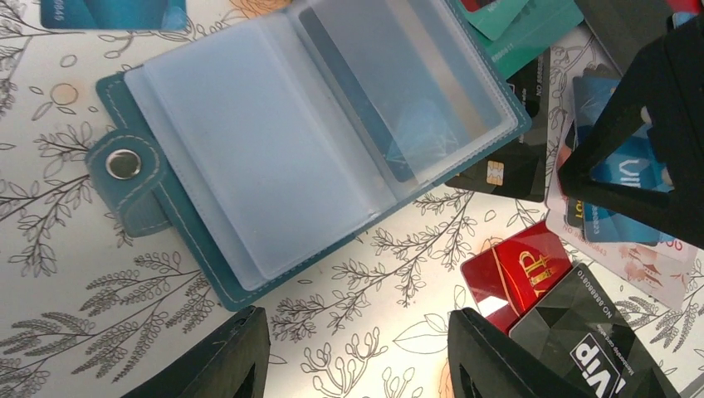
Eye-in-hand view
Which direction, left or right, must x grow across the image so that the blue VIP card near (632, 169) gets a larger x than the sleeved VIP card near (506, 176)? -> Right.
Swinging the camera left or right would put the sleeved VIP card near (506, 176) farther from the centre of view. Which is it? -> Left.
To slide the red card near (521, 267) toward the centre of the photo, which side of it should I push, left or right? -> Right.
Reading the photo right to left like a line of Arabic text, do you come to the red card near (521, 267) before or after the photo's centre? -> Before.
